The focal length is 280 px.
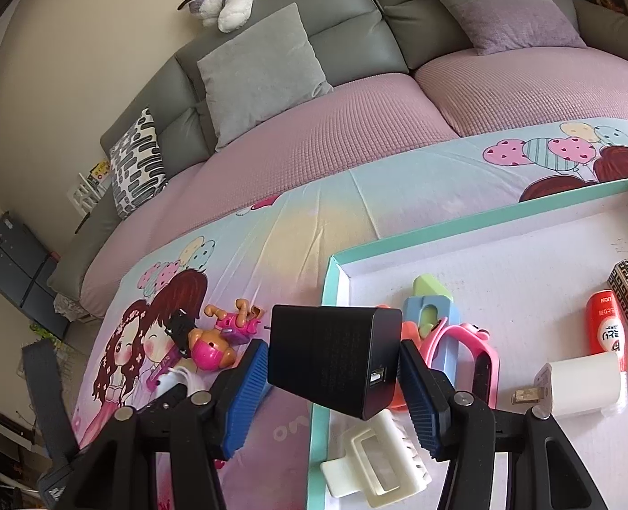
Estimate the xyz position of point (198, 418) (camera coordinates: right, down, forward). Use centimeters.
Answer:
(-3.4, 4.6, 6.5)

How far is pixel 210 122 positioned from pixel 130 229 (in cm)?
51.5

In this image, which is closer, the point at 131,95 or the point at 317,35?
the point at 317,35

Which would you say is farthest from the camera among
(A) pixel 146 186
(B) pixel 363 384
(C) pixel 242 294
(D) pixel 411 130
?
(A) pixel 146 186

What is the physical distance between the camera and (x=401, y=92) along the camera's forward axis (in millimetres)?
500

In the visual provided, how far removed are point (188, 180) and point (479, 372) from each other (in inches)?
40.69

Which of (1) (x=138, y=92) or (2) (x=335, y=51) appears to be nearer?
(2) (x=335, y=51)

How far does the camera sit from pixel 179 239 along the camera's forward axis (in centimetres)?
50.7

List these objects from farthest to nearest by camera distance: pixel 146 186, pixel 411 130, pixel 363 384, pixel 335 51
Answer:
pixel 146 186 → pixel 335 51 → pixel 411 130 → pixel 363 384

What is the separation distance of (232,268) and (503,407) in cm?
30.9

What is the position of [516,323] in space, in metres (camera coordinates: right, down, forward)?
(0.128, 0.042, 0.138)

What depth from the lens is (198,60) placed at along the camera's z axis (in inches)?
33.90

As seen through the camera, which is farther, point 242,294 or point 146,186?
point 146,186

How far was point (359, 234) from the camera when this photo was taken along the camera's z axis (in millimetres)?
261

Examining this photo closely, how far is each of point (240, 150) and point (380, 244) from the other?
0.586 meters

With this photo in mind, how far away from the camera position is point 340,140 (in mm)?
440

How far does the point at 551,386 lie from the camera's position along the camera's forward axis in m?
0.078

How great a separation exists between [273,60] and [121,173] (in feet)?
2.612

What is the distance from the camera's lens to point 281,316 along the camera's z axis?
114 millimetres

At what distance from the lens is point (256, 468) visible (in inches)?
6.43

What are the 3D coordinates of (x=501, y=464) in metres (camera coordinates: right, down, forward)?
(0.101, 0.113, 0.092)

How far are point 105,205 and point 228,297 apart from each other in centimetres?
147.1

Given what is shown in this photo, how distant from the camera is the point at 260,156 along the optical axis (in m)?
0.565
